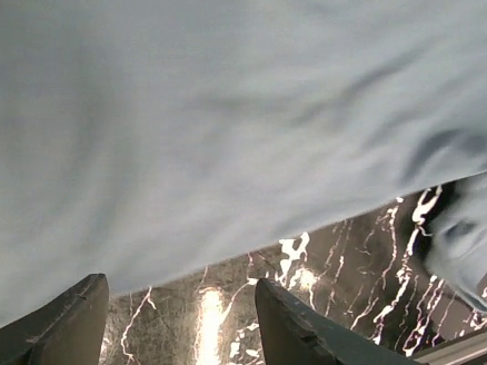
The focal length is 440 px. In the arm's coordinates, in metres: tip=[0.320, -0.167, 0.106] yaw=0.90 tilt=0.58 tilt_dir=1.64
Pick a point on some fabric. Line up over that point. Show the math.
Fabric: at (139, 119)
Where the gripper would land: (105, 190)
Gap right in the image ~ 0.020 m
Gap up in the image ~ 0.035 m
Image right, in the arm's axes = (cos(yaw), sin(yaw)) = (cos(0.90), sin(0.90)) = (0.622, 0.783)
Image up, in the arm's axes = (-sin(yaw), cos(yaw)) = (-0.783, 0.622)
Move = gap right * image right + gap up * image up = 0.020 * (0.622, 0.783) + 0.035 * (-0.783, 0.622) = (-0.015, 0.037) m
Goal = tip + move = (0.320, -0.167) + (-0.015, 0.037) = (0.305, -0.130) m
Distance to move = sqrt((-0.015)**2 + 0.037**2) = 0.040 m
Lined up to begin with (within 0.02 m)? 0.040 >= 0.02, so no
